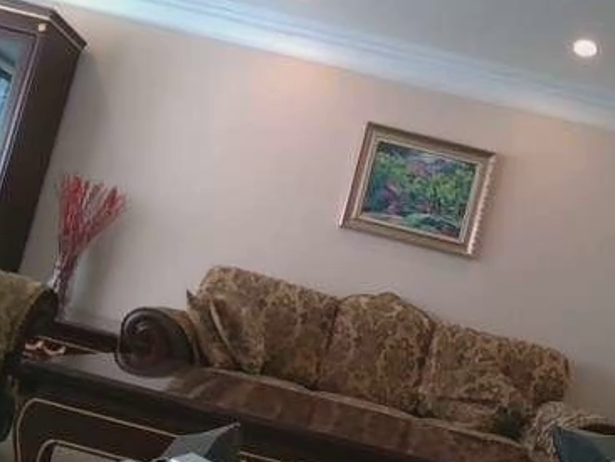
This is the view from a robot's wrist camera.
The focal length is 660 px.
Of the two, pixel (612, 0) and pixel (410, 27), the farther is pixel (410, 27).
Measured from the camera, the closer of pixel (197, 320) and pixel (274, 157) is pixel (197, 320).
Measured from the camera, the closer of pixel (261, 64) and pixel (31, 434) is pixel (31, 434).
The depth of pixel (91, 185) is four hundred seven centimetres.
